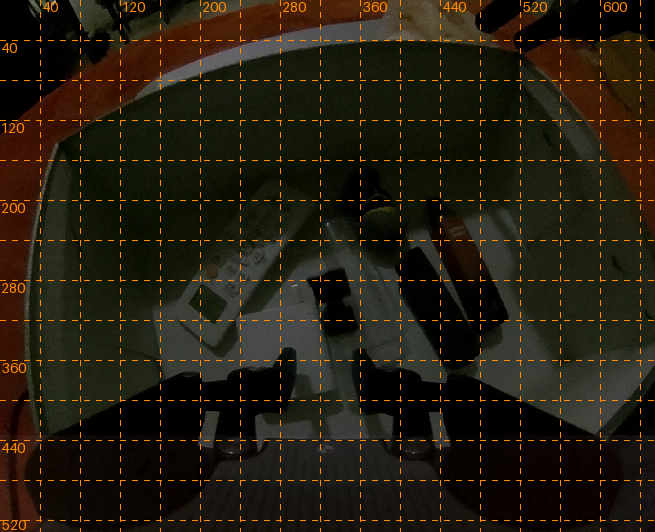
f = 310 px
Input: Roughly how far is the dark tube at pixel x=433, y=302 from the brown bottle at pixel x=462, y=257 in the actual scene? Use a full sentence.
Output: A string stretched from the dark tube at pixel x=433, y=302 to the brown bottle at pixel x=462, y=257 would measure 4.1 centimetres.
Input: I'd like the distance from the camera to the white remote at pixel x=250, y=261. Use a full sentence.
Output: From the lens, the white remote at pixel x=250, y=261 is about 20.7 centimetres away.
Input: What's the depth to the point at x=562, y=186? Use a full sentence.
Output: Looking through the camera, the point at x=562, y=186 is about 17.4 centimetres away.
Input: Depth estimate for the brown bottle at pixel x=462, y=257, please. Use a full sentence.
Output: From where the picture was taken, the brown bottle at pixel x=462, y=257 is about 20.8 centimetres away.
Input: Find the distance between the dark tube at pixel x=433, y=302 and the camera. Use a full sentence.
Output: The dark tube at pixel x=433, y=302 is at a depth of 20.7 centimetres.
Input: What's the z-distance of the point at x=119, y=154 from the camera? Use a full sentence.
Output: The picture puts the point at x=119, y=154 at a depth of 14.6 centimetres.
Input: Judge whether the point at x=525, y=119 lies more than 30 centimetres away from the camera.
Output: No
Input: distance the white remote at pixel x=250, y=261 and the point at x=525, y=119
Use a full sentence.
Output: From the white remote at pixel x=250, y=261 to the point at x=525, y=119 it is 24.5 centimetres.
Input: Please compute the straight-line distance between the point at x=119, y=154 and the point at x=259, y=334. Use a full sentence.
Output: Going straight from the point at x=119, y=154 to the point at x=259, y=334 covers 14.9 centimetres.
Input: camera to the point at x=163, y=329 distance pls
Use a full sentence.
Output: The estimated depth of the point at x=163, y=329 from the camera is 20.9 centimetres.
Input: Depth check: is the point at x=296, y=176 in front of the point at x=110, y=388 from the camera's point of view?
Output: No
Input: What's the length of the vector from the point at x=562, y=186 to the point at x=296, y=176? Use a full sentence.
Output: As the crow flies, the point at x=562, y=186 to the point at x=296, y=176 is 21.2 centimetres.
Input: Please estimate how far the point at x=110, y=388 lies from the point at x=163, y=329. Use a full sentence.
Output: The distance of the point at x=110, y=388 from the point at x=163, y=329 is about 7.2 centimetres.
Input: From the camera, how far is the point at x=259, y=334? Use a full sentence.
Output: From the viewpoint of this photo, the point at x=259, y=334 is 18.7 centimetres away.
